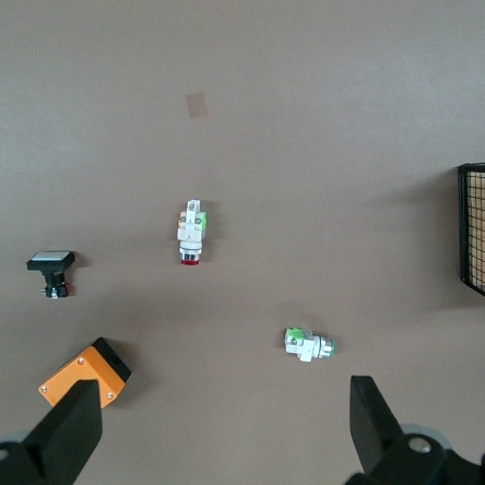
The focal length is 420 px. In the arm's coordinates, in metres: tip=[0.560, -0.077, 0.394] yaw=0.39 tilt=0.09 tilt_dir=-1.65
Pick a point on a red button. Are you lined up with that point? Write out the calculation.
Red button: at (191, 233)
Where the gripper would land: (258, 223)
Offset right in the image ≈ -0.083 m
Offset up in the image ≈ -0.005 m
Image right, in the arm's axes = (cos(yaw), sin(yaw)) = (cos(0.39), sin(0.39)) = (0.925, 0.380)
Image up, in the arm's axes = (-sin(yaw), cos(yaw)) = (-0.380, 0.925)
Move = offset right · image right + offset up · image up = -0.083 · (0.925, 0.380) + (-0.005) · (-0.380, 0.925) = (-0.075, -0.036) m
New position = tip + move = (0.560, -0.077) + (-0.075, -0.036) = (0.485, -0.113) m
Length of the move = √((-0.075)² + (-0.036)²) = 0.083 m
Lined up (within 0.02 m)? 0.083 ≥ 0.02, so no
